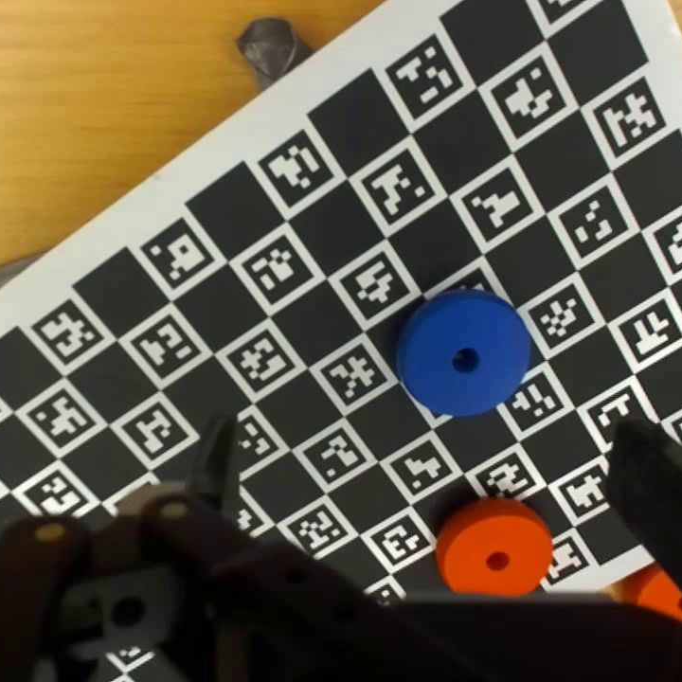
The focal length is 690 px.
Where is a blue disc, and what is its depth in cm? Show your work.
Pixel: (463, 342)
Edge pixels: (397, 353), (529, 353)
Size in the image = 529 − 397 = 132 px
Physical size ≈ 3.7 cm
Distance from the camera = focal length × physical size / size in the image = 690 × 3.7 / 132 = 19.3 cm
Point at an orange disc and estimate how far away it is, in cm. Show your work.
Pixel: (493, 546)
Edge pixels: (437, 547), (551, 547)
Size in the image = 551 − 437 = 114 px
Physical size ≈ 3.6 cm
Distance from the camera = focal length × physical size / size in the image = 690 × 3.6 / 114 = 21.8 cm
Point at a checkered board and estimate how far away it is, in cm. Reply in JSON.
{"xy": [484, 152], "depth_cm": 18.7}
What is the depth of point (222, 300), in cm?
20.0
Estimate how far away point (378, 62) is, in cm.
17.7
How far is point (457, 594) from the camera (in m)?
0.241
